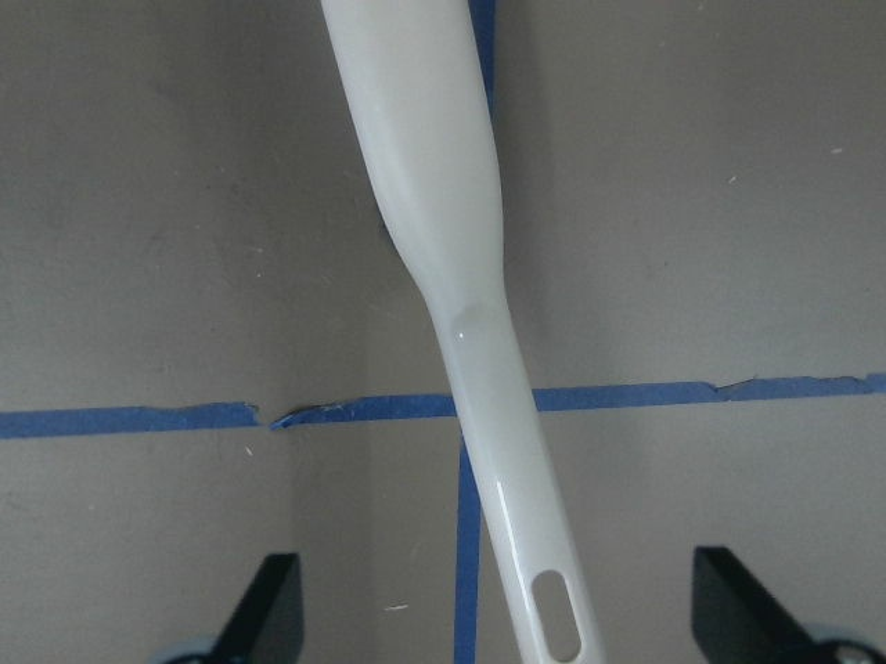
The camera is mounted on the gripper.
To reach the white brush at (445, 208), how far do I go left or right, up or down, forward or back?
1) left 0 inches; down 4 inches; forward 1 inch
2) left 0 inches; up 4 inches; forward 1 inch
2
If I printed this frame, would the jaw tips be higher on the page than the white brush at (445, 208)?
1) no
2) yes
1
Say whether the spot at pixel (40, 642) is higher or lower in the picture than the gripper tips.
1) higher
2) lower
2
